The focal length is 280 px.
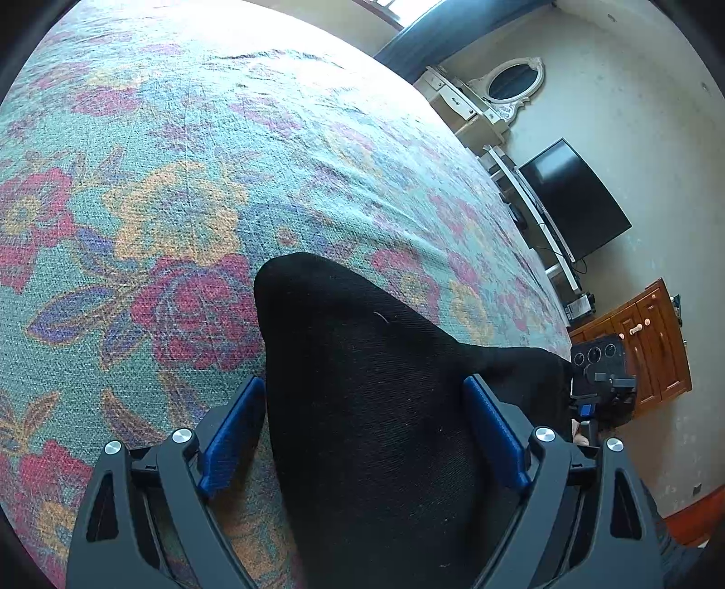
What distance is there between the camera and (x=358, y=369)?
104 mm

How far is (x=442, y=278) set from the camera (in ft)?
0.84

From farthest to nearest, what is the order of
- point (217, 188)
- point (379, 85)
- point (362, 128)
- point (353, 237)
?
point (379, 85) > point (362, 128) > point (353, 237) > point (217, 188)

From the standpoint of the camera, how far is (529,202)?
1.56 m

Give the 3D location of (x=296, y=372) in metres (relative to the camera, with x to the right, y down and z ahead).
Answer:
(-0.025, 0.026, 0.101)

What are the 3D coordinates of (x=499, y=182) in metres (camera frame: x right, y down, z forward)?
(1.036, -0.915, 1.790)

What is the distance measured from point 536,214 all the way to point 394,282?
5.998 ft

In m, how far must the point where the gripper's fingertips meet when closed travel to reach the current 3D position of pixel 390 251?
0.12

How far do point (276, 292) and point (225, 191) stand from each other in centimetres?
8.1

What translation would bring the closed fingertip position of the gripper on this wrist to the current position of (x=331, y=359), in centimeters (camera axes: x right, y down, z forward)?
(-1.2, -1.3, -2.7)

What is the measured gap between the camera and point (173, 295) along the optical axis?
9.5 centimetres

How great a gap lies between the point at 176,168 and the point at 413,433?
0.604ft

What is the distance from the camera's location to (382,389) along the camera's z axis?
0.10m

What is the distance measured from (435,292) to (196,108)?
0.848ft

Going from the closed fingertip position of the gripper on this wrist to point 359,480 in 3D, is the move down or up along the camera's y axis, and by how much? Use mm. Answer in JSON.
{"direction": "down", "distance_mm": 30}

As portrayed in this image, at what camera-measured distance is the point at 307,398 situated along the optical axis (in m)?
0.10

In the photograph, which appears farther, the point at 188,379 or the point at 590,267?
the point at 590,267

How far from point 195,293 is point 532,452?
0.14 meters

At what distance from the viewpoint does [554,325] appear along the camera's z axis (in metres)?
0.57

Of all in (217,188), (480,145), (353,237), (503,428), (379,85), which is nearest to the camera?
(503,428)

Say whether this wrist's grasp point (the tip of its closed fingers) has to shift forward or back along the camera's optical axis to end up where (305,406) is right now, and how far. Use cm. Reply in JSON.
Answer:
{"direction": "back", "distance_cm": 3.4}

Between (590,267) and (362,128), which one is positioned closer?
(362,128)

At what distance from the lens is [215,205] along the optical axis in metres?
0.13

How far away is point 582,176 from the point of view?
1299mm

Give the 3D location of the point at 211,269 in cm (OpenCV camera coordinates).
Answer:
(-6.9, -1.5, 11.3)

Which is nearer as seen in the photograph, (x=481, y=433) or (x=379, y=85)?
(x=481, y=433)

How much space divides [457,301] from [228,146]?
0.24 metres
